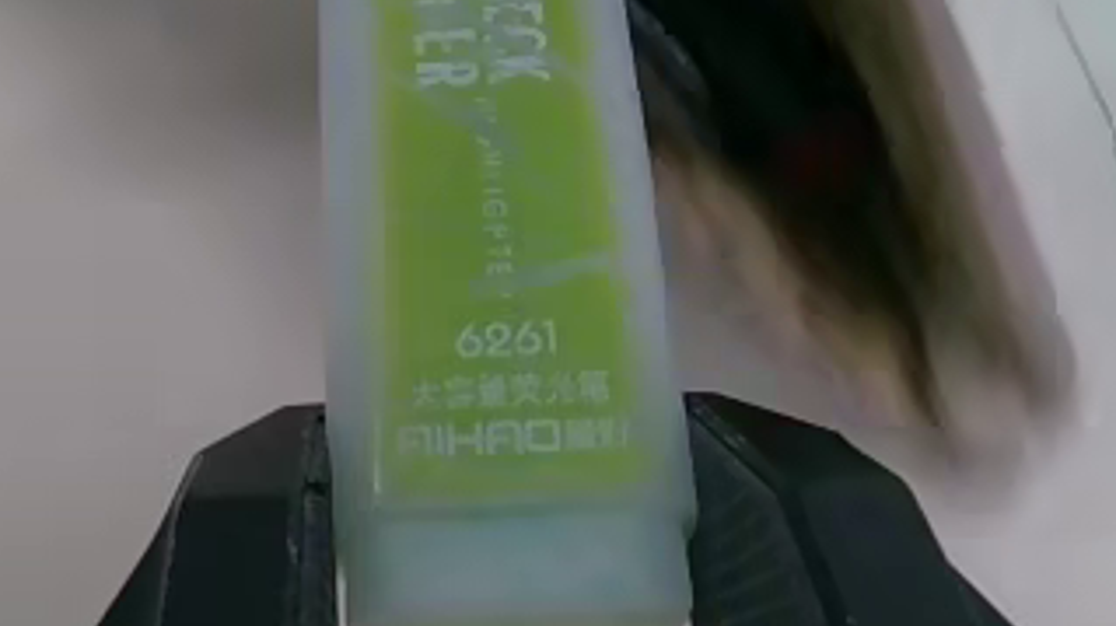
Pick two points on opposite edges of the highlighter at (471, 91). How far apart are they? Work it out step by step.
Real span ≈ 2.2 cm
Edges: (324, 100), (635, 83)
Span in pixels = √((635 - 324)² + (100 - 83)²) = 311 px
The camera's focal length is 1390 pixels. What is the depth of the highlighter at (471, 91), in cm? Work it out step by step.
Depth = focal length × real span / span in pixels = 1390 × 2.2 / 311 = 9.8 cm
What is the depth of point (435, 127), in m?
0.098
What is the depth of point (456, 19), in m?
0.101
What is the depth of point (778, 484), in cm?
7.7
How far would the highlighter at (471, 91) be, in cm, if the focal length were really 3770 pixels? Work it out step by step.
Depth = focal length × real span / span in pixels = 3770 × 2.2 / 311 = 26.7 cm
